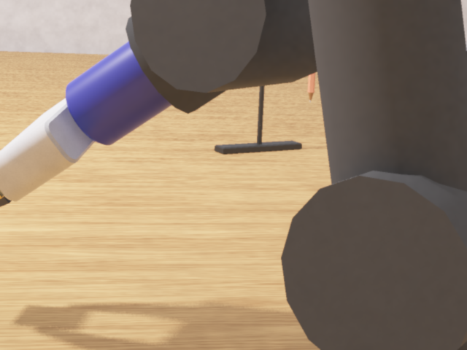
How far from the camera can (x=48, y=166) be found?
22.65 inches

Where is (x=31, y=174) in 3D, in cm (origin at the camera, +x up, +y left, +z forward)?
(0.0, 13.8, 57.9)

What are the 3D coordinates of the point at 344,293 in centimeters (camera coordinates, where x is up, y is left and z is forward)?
(-6.0, -5.7, 43.3)

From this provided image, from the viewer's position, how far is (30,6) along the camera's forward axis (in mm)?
3489

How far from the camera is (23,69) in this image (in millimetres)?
2746

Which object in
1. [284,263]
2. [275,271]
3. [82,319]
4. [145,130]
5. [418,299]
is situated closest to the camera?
[418,299]

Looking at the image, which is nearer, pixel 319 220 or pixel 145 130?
pixel 319 220

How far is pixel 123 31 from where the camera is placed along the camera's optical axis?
140.41 inches

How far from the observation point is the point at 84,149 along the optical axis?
23.47 inches

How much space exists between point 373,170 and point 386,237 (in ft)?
0.119

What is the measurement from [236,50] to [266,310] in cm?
27.2

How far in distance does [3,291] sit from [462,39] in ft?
1.525

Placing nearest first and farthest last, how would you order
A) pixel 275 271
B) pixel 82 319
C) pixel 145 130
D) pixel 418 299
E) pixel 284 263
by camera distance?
pixel 418 299
pixel 284 263
pixel 82 319
pixel 275 271
pixel 145 130

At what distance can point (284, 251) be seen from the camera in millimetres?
449

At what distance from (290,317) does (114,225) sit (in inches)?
12.49

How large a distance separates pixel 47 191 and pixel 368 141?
2.432 feet

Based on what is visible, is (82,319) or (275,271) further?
(275,271)

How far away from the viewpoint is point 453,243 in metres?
0.398

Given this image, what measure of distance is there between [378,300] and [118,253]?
1.544 ft

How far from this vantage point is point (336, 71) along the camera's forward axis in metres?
0.439

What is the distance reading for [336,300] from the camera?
1.431 feet

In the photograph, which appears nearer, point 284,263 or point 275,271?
point 284,263

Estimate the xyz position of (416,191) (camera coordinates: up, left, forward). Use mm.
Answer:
(-8, -87, 404)
